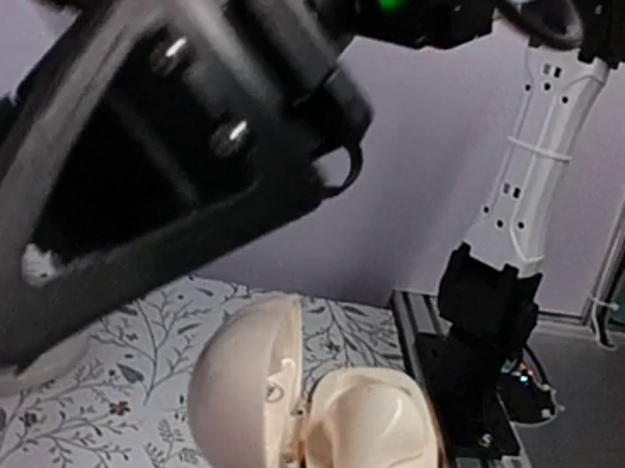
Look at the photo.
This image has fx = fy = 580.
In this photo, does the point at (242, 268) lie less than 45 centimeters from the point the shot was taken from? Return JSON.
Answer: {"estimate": false}
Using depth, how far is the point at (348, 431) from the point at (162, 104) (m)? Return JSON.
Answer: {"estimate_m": 0.071}
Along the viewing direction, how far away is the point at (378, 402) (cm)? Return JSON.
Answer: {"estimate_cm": 8.1}
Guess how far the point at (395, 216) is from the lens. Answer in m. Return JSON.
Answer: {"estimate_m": 0.715}
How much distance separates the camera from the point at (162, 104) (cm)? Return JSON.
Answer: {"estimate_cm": 11.1}
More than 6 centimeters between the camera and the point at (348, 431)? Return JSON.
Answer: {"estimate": true}
